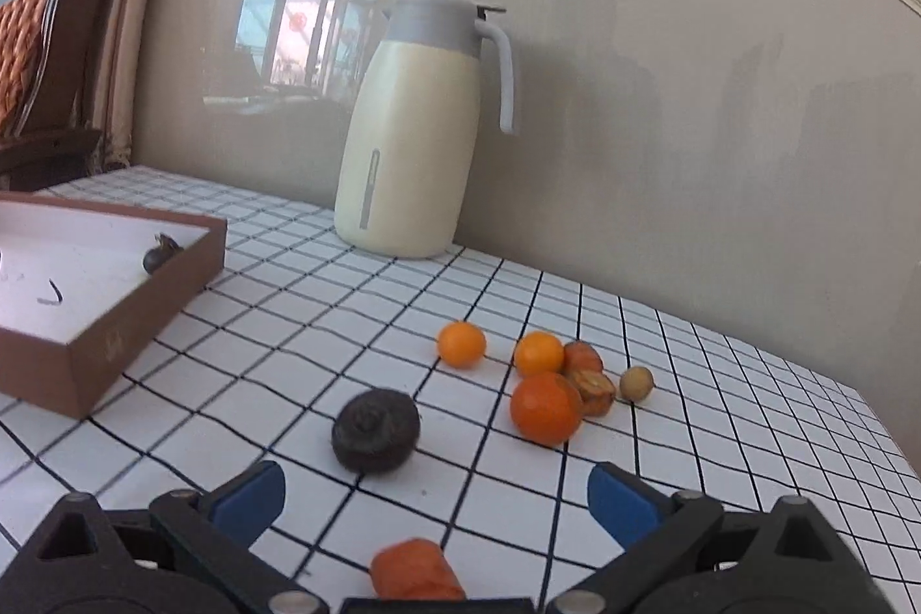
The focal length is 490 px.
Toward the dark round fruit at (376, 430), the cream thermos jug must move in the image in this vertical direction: down.
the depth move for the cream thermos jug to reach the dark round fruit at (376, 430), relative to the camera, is closer
